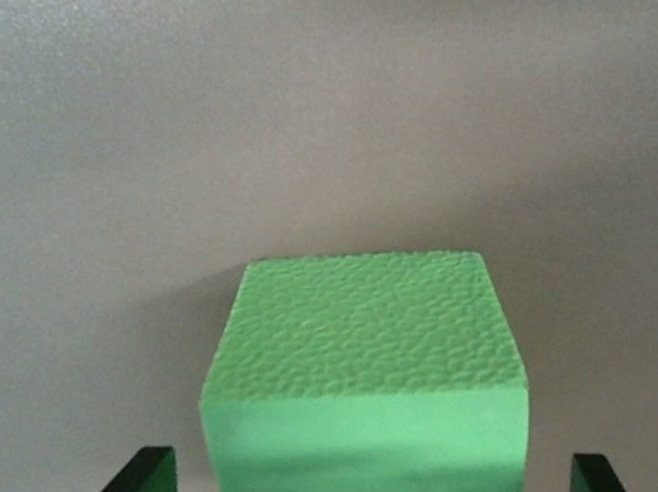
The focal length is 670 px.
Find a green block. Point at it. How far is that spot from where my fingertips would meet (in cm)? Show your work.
Where the fingertips would meet: pixel (374, 486), depth ≈ 16.4 cm
Green block: pixel (366, 403), depth ≈ 12.3 cm
Ahead = object depth − fingertip depth = 12.3 − 16.4 = -4.1 cm
Right of the fingertips ≈ 0.1 cm
Down from the fingertips ≈ -3.1 cm
Distance = √(ahead² + right² + down²) = √((-4.1)² + 0.1² + (-3.1)²) = 5.1 cm
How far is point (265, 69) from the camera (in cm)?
15.6
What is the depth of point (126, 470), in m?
0.136
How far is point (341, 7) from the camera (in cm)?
15.1
